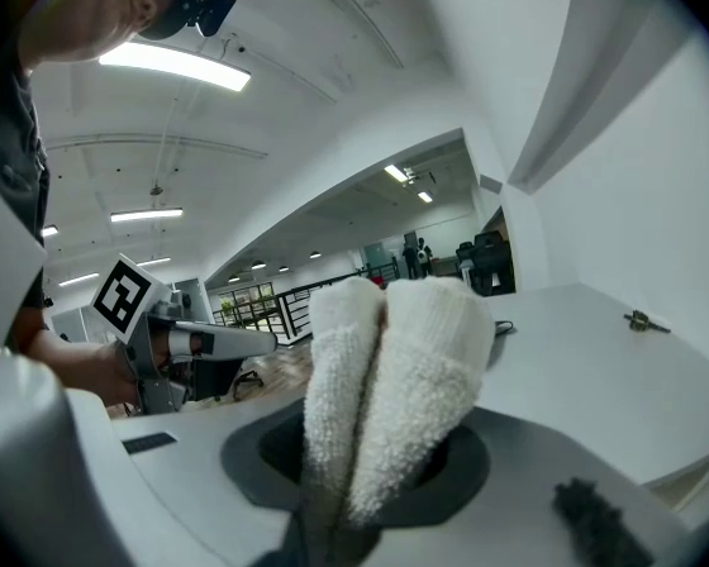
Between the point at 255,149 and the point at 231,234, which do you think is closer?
the point at 255,149

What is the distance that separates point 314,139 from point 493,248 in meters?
2.678

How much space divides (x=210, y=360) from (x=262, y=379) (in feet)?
8.737

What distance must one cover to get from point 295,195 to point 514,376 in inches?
118.11

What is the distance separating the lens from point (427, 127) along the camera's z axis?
4.927 feet

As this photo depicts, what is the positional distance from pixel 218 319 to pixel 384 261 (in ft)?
19.671

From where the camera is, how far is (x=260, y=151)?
107.33 inches

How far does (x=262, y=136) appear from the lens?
241.7cm

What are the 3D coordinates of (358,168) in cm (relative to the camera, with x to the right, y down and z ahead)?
(4.3, -129.5, 198.8)

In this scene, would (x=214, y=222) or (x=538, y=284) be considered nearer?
(x=538, y=284)

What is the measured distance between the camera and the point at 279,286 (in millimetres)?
6229

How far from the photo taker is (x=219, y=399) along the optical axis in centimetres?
186.6

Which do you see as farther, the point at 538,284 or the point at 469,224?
the point at 469,224

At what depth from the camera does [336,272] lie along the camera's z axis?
233.10 inches

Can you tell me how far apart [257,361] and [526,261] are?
3.860 meters

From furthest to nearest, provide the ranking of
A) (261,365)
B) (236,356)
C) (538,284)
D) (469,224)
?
(469,224) → (261,365) → (538,284) → (236,356)

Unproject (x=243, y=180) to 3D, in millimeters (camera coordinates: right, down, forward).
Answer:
(-2225, -2084, 3318)

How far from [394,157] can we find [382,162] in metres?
0.135

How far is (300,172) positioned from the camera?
8.223 feet

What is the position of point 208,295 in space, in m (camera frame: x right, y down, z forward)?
(-5.023, 0.366, 5.683)

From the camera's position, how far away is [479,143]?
123.3 cm

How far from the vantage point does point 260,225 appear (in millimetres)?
3246

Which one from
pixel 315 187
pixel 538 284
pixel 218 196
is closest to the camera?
pixel 538 284
